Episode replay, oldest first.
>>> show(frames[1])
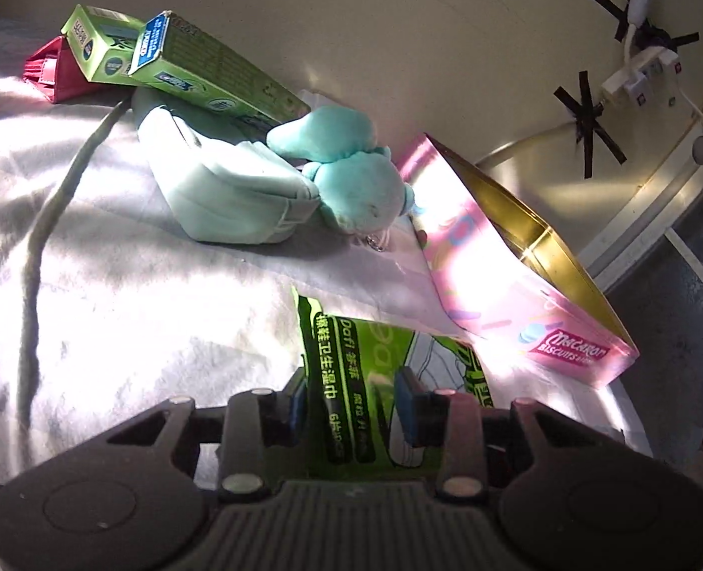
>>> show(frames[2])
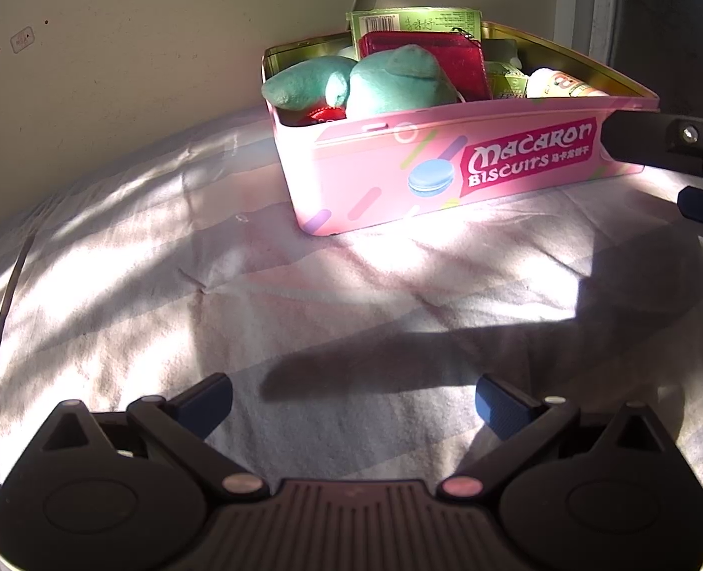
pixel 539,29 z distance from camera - 44.1 cm
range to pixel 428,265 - 19.6 cm
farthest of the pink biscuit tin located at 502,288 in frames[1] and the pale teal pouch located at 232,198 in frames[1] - the pink biscuit tin
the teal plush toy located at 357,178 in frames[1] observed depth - 25.9 cm
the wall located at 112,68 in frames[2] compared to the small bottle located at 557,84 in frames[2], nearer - the small bottle
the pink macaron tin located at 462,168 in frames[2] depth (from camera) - 20.4 cm
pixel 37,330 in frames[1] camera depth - 10.4 cm
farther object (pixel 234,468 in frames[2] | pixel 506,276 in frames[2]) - pixel 506,276 in frames[2]
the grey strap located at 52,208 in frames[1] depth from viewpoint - 14.1 cm
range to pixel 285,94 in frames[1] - 29.5 cm
